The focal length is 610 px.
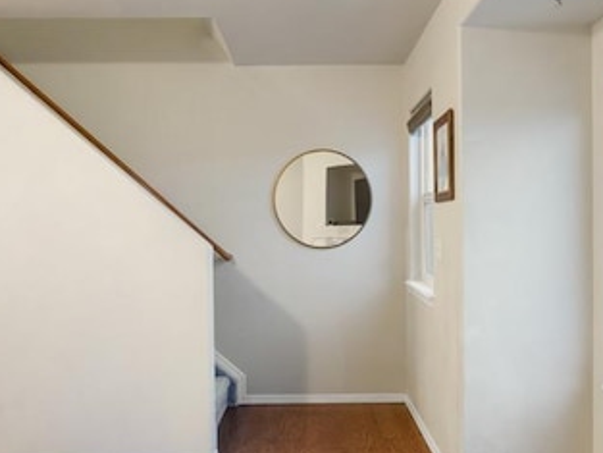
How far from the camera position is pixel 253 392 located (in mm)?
4289

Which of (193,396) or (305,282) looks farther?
(305,282)

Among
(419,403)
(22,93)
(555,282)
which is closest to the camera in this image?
(555,282)

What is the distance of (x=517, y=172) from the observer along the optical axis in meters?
2.66

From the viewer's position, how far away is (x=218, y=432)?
146 inches

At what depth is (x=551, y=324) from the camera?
105 inches

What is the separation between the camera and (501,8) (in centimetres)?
242

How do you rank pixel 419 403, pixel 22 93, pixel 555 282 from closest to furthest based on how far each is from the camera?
pixel 555 282
pixel 22 93
pixel 419 403

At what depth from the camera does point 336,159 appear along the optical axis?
4.25 m

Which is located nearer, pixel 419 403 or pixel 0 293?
pixel 0 293

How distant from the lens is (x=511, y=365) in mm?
2678

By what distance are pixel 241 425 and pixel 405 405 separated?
1.14 m

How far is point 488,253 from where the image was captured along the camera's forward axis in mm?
2668

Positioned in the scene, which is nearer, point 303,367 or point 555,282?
point 555,282

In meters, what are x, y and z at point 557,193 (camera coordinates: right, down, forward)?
(1.13, -0.14, 2.66)

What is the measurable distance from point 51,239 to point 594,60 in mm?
2737

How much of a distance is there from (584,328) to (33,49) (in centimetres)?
371

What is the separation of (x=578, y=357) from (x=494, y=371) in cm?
38

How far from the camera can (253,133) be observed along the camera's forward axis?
4245 millimetres

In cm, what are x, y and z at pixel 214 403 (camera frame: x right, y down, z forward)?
(-46, 95, 330)

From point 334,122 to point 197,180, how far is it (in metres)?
1.03

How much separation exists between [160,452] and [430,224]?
2.06 meters

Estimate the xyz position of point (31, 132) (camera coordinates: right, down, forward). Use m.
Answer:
(-1.37, -0.48, 3.16)
